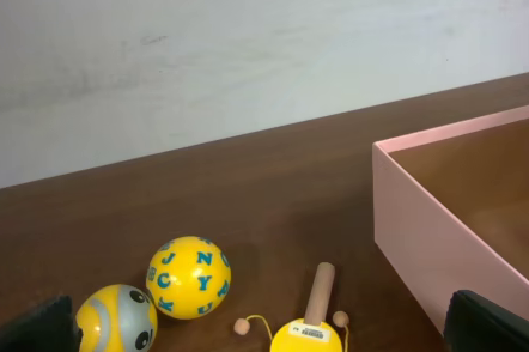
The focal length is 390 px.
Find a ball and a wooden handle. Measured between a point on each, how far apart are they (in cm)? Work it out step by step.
Ball: at (188, 271), depth ≈ 28.1 cm
Wooden handle: at (324, 277), depth ≈ 31.3 cm
Difference across the image ≈ 10.4 cm
Depth difference = 31.3 − 28.1 = 3.2 cm
Distance = √(difference across the image² + depth difference²) = √(10.4² + 3.2²) = 10.9 cm
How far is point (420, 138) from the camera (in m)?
0.32
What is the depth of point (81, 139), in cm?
57.9
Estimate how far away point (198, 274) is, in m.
0.28
